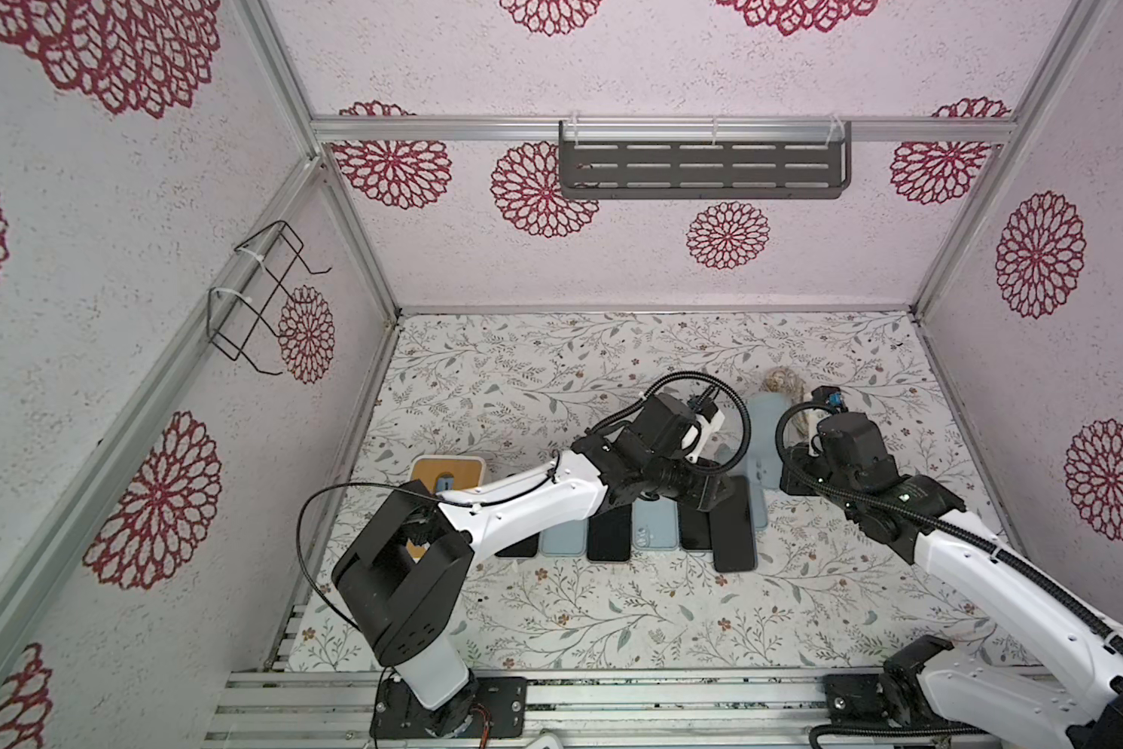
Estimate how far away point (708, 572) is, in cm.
87.7
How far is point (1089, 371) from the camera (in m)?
0.836
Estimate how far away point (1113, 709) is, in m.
0.399
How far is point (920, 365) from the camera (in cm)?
115.3
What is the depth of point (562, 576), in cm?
87.4
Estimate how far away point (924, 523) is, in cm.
54.7
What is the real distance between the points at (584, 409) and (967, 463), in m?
0.702
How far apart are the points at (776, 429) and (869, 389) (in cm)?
51.3
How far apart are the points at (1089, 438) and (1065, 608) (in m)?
0.511
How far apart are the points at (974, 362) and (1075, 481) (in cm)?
31.2
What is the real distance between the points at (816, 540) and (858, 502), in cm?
32.7
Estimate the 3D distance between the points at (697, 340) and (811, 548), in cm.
47.4
